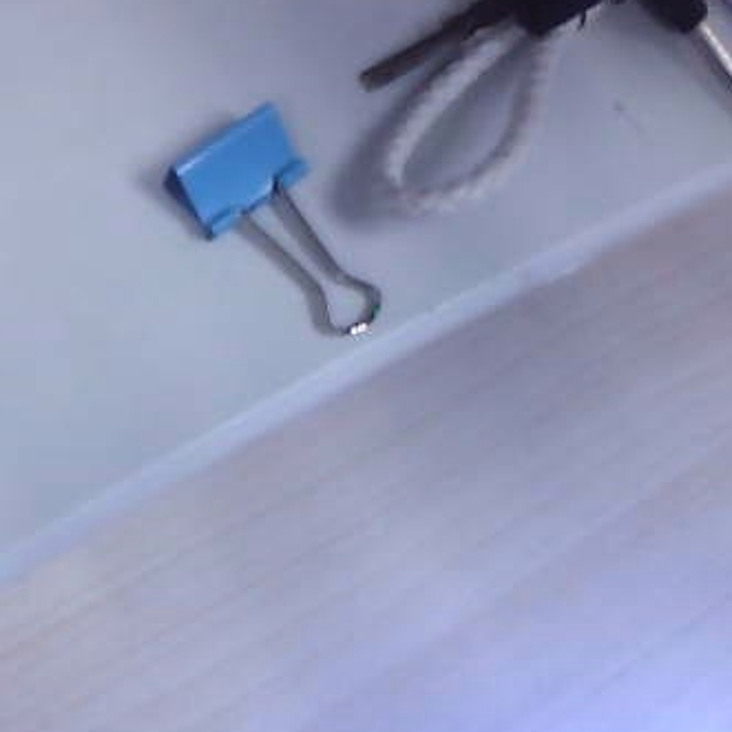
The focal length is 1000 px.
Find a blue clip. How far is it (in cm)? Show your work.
Pixel: (246, 169)
Edges: (214, 135), (336, 333)
Span in the image = √((336 - 214)² + (333 - 135)²) = 233 px
Physical span ≈ 4.5 cm
Depth = focal length × physical span / span in the image = 1000 × 4.5 / 233 = 19.3 cm
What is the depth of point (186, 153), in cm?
20.8
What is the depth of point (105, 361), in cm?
19.3
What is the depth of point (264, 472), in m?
0.254
